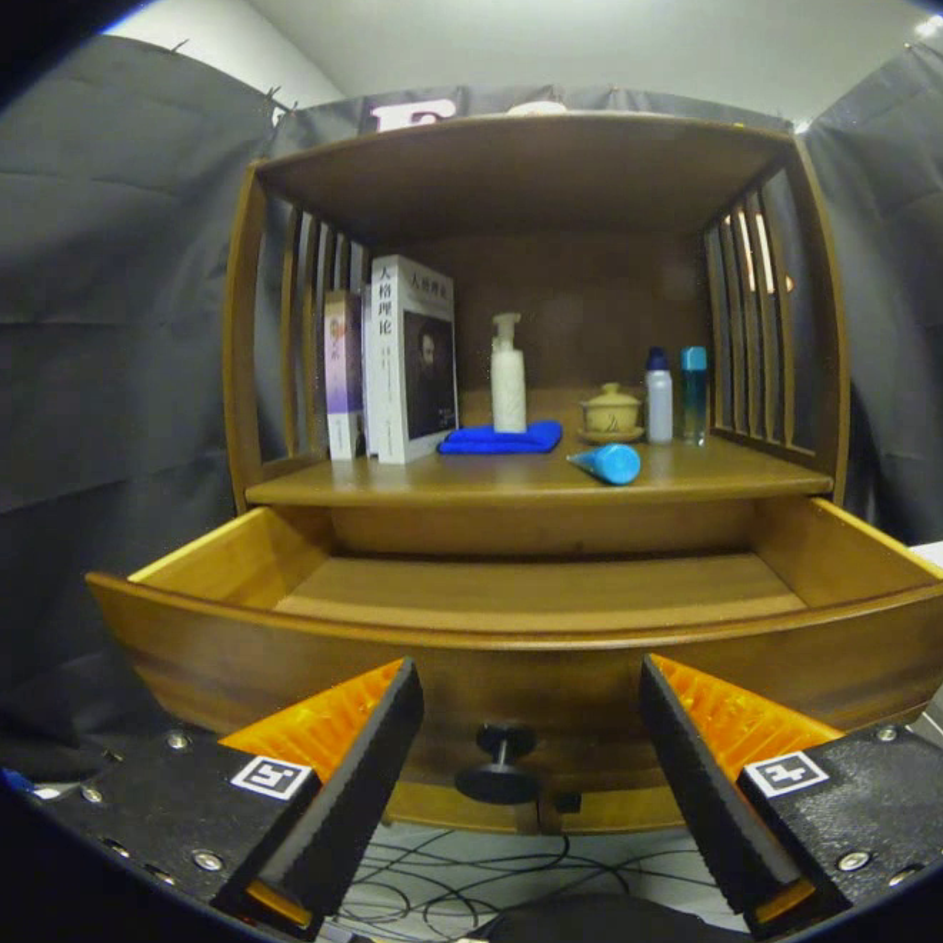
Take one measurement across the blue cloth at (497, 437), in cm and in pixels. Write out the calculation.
Physical size ≈ 13.6 cm
Edge pixels: (447, 437), (560, 437)
Size in pixels = 560 − 447 = 113 px
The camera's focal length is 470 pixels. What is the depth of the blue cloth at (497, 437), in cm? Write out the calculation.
Distance from the camera = focal length × physical size / size in pixels = 470 × 13.6 / 113 = 56.6 cm
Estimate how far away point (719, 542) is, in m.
0.485
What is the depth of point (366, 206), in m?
0.478
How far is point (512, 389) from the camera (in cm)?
59.3
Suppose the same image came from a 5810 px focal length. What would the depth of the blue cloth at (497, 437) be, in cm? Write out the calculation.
Distance from the camera = focal length × physical size / size in pixels = 5810 × 13.6 / 113 = 699.3 cm
